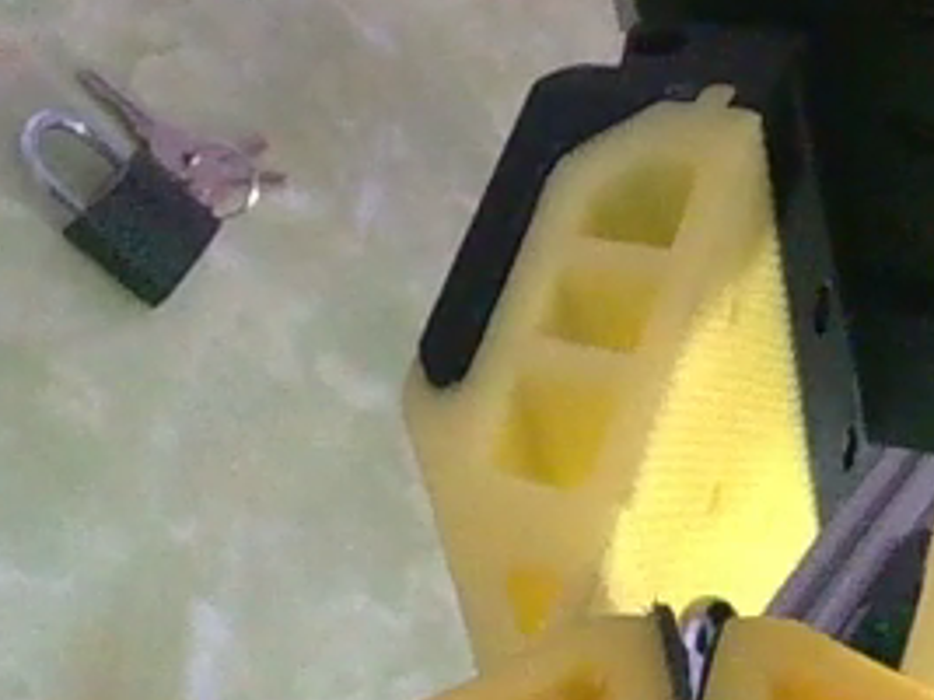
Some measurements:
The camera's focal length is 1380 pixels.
Prompt: How far back from the lens is the small dark padlock (inches)?
Response: 13 inches

Prompt: What is the longest dimension of the small dark padlock (inches)?
Response: 2 inches

